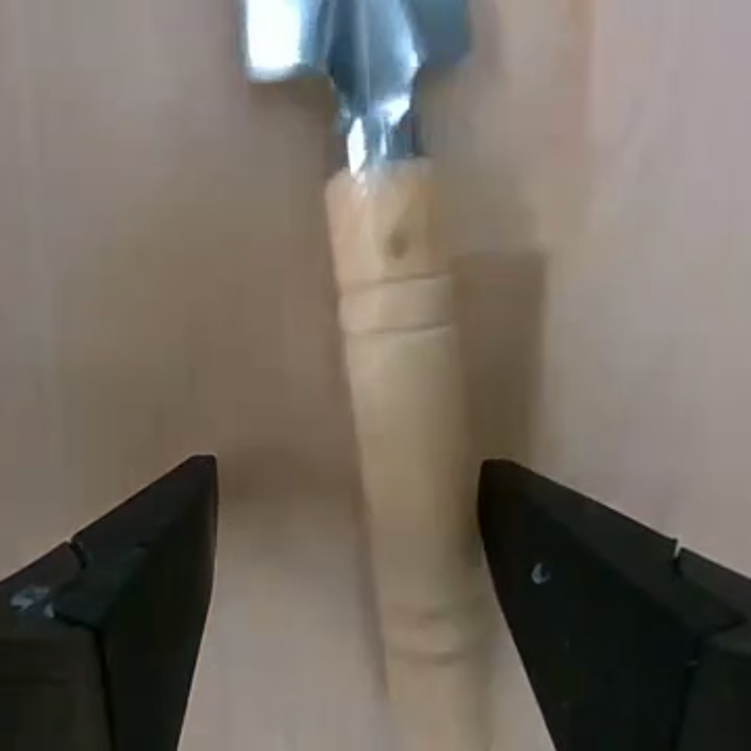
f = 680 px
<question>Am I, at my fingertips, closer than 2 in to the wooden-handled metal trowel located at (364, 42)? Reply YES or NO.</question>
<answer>NO</answer>
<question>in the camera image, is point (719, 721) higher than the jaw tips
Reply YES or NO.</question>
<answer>NO</answer>
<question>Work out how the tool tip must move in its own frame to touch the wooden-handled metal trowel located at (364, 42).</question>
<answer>right 0.1 in / up 2.7 in / forward 0.8 in</answer>
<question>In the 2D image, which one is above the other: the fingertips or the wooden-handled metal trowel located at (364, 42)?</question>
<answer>the wooden-handled metal trowel located at (364, 42)</answer>
